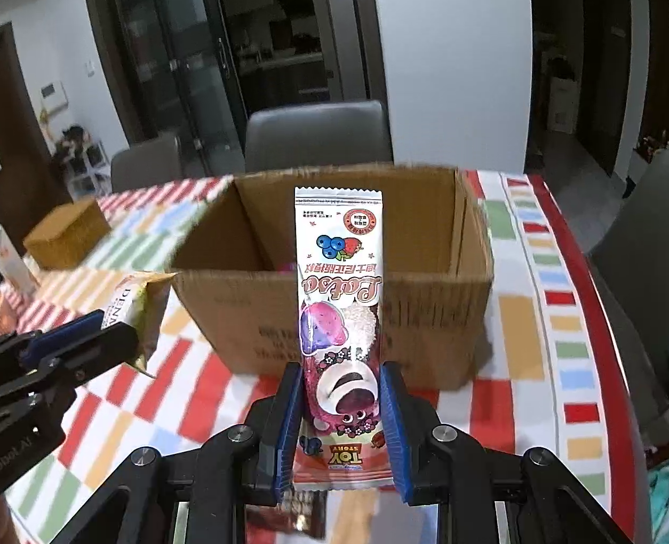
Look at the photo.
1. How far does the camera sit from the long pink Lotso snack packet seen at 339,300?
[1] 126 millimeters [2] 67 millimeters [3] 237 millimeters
1
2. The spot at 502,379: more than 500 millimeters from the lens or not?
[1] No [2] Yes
1
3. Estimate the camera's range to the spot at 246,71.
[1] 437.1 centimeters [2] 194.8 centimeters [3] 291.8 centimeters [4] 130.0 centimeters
3
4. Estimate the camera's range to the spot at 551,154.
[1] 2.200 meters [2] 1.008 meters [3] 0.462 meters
1
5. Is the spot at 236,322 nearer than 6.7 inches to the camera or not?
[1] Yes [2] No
2
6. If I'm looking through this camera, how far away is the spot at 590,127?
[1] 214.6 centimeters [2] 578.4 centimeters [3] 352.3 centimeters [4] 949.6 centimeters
1
